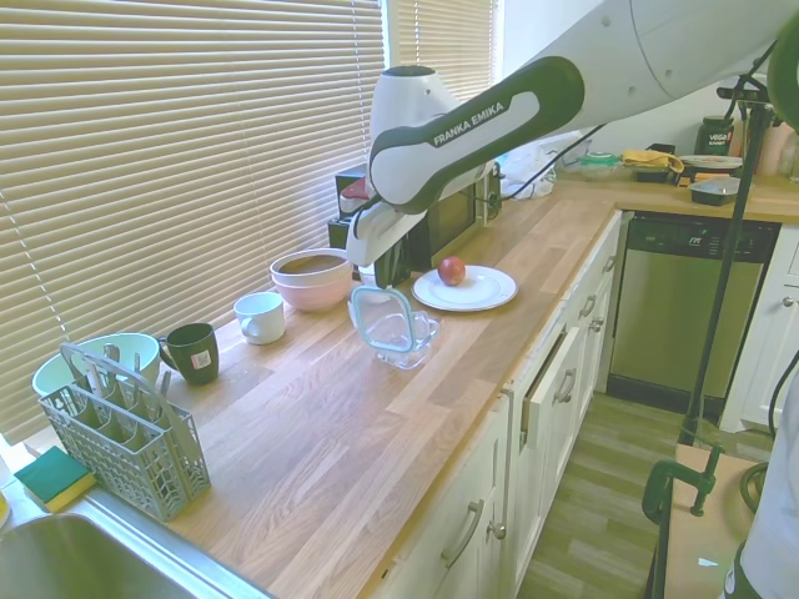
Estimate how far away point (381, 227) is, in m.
0.701
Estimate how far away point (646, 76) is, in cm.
41.1
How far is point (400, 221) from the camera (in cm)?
74.5
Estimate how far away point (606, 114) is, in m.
0.444
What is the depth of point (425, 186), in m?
0.532
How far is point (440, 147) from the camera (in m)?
0.503
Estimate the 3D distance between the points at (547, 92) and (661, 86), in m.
0.093
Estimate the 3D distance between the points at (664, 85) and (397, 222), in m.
0.400
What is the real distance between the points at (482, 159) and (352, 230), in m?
0.247
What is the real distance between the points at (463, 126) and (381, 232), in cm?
25.5
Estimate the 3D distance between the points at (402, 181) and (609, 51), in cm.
22.7
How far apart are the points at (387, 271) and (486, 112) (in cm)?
37.8
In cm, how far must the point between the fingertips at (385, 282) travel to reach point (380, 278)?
1.6
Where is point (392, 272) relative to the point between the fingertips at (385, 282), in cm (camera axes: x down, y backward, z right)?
-1.6, 1.7, 1.3
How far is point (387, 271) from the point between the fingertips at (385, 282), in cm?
4.1
